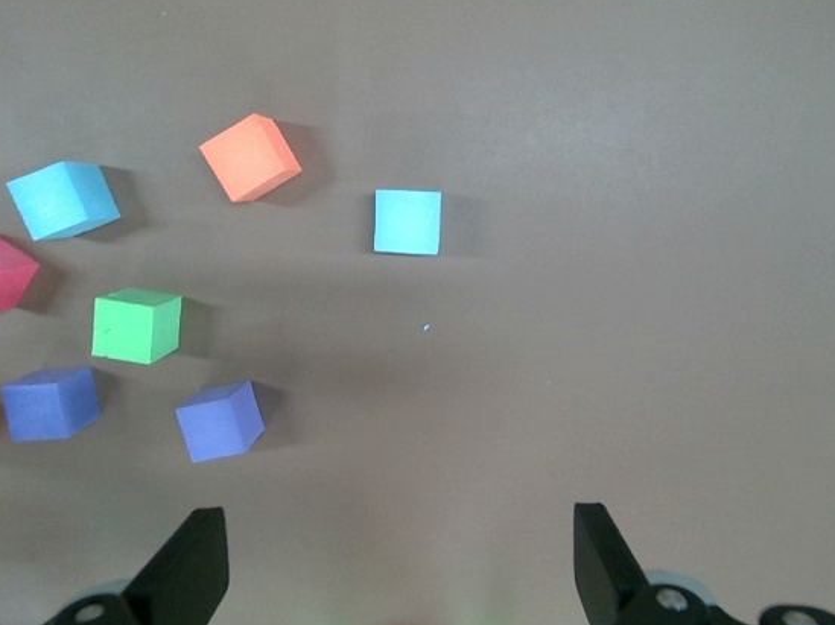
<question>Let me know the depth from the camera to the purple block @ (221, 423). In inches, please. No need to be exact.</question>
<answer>The camera is 23 inches from the purple block @ (221, 423).</answer>
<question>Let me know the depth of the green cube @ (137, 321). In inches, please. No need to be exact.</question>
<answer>The camera is 23 inches from the green cube @ (137, 321).</answer>
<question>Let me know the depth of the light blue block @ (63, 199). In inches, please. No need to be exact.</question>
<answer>The camera is 22 inches from the light blue block @ (63, 199).</answer>
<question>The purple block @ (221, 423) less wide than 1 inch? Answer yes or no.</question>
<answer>no</answer>
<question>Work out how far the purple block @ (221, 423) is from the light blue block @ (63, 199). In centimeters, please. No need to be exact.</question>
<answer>Estimated: 26 centimeters.</answer>
